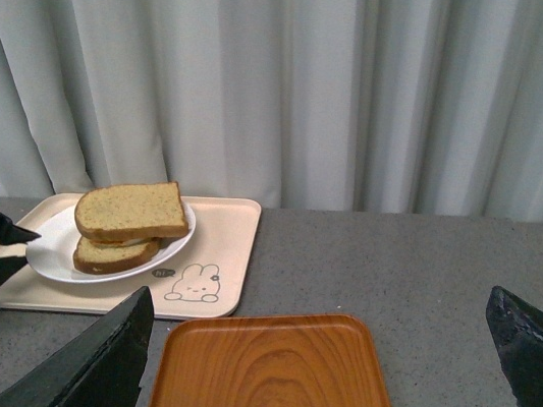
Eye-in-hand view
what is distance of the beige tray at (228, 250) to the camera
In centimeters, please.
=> 58.4 centimeters
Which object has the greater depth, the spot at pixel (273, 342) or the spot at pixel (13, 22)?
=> The spot at pixel (13, 22)
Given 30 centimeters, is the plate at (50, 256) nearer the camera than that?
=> No
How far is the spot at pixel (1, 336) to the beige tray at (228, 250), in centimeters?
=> 28.6 centimeters
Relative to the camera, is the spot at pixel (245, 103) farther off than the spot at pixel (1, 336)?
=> Yes
